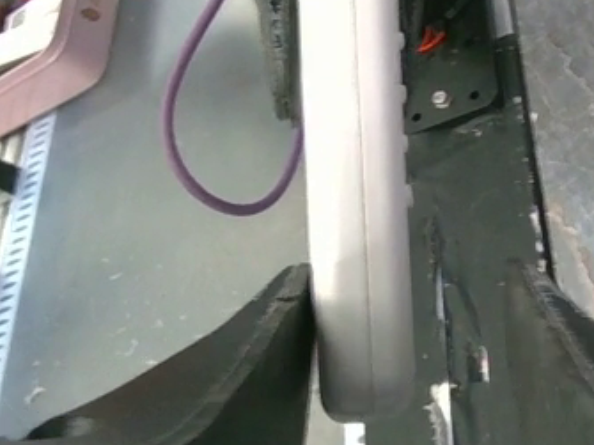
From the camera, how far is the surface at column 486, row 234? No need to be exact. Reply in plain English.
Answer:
That's 41 cm.
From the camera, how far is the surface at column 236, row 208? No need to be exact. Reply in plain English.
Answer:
That's 48 cm.
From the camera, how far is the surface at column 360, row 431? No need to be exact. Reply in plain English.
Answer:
That's 42 cm.
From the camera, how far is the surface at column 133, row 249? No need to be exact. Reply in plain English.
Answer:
That's 61 cm.
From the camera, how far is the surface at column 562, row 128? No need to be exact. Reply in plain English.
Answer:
That's 41 cm.
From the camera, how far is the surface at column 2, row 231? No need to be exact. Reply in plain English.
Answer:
That's 75 cm.
